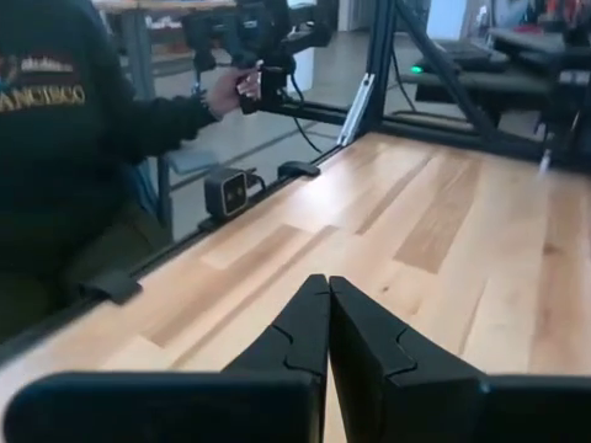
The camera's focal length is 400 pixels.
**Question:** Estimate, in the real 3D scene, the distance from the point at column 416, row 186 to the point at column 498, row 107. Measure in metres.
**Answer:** The distance is about 0.556 m.

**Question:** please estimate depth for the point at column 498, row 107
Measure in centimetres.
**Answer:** Around 96.9 cm.

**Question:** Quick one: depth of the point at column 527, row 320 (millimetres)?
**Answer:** 339 mm or so.

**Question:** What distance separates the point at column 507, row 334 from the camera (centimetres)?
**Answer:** It's about 32.5 cm away.

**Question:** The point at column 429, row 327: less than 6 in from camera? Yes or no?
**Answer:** no

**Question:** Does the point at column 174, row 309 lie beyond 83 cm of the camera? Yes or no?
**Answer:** no

